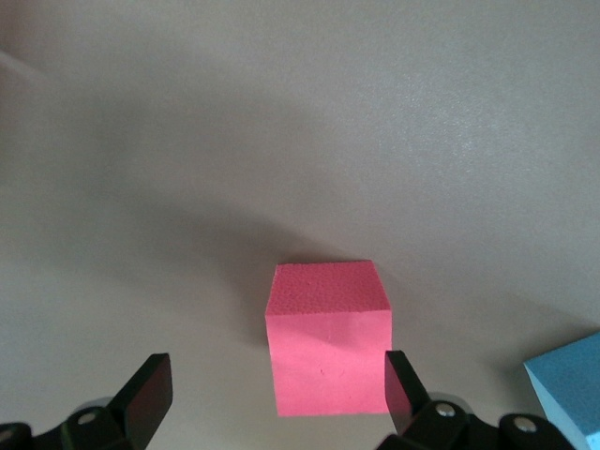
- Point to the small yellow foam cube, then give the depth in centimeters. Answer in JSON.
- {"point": null, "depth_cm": null}
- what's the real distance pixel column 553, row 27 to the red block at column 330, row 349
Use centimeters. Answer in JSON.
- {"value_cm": 19.7}
